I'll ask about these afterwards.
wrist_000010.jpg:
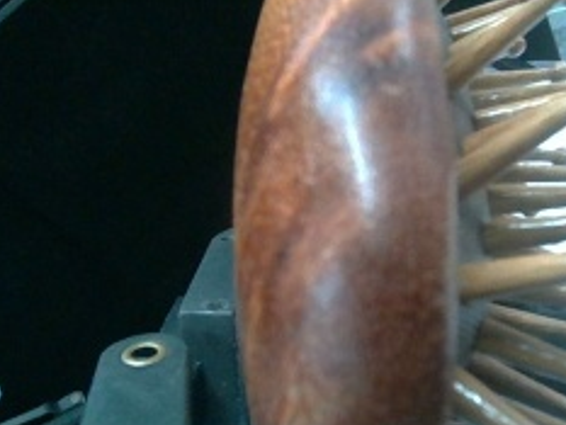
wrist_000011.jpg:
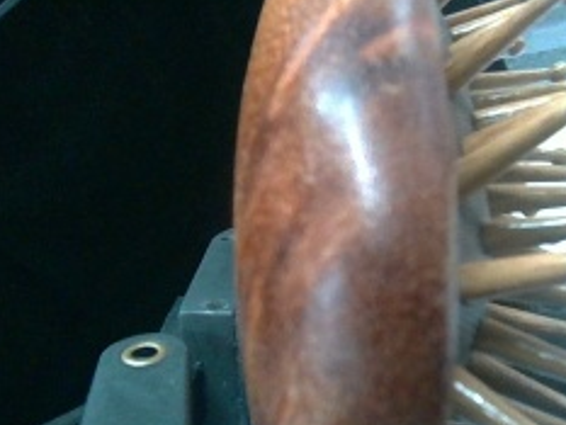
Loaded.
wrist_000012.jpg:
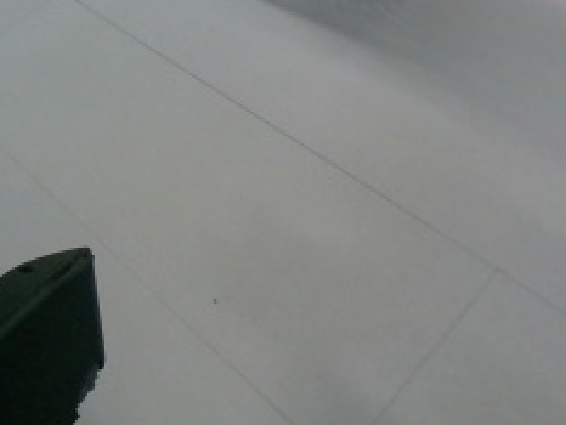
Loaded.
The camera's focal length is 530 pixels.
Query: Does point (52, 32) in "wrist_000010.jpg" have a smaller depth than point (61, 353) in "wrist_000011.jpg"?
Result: yes
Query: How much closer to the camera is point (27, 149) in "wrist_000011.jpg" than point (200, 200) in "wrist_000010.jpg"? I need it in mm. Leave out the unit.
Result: 193
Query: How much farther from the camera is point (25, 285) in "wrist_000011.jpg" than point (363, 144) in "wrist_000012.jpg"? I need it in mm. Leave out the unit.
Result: 880
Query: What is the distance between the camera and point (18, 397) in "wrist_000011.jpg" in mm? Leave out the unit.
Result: 1139
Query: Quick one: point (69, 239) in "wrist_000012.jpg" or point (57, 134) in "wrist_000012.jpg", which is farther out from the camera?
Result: point (57, 134) in "wrist_000012.jpg"
